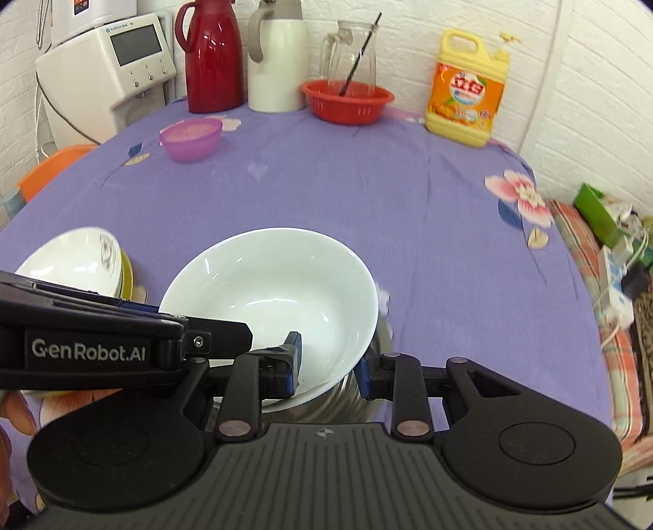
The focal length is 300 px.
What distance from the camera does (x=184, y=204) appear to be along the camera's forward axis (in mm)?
327

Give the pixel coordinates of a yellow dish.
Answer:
(127, 271)

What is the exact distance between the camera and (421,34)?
0.489 meters

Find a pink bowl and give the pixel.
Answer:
(191, 139)

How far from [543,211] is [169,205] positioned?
20.97 inches

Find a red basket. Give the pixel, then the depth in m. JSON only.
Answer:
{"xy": [347, 102], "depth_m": 0.472}

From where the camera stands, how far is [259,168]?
1.281 ft

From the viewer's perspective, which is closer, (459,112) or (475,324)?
(475,324)

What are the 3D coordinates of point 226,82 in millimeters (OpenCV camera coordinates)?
(-214, -394, 541)

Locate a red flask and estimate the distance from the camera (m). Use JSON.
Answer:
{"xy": [212, 57], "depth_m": 0.495}

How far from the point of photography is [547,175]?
0.606 meters

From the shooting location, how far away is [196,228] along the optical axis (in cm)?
30.0

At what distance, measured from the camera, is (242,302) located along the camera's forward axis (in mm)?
162

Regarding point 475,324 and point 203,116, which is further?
point 203,116

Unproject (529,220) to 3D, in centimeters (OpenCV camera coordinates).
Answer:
(28.7, -6.4, 35.7)

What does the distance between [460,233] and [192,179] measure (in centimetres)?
34.3

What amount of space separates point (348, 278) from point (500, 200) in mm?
356

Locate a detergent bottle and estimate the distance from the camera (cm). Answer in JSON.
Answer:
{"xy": [465, 88], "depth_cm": 45.8}

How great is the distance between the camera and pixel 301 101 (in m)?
0.574

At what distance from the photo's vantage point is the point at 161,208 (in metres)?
0.322

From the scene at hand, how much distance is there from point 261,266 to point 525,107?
0.710 metres

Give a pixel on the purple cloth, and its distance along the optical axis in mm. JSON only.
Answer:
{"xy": [408, 196], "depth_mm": 369}

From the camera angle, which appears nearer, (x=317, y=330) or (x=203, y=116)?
(x=317, y=330)
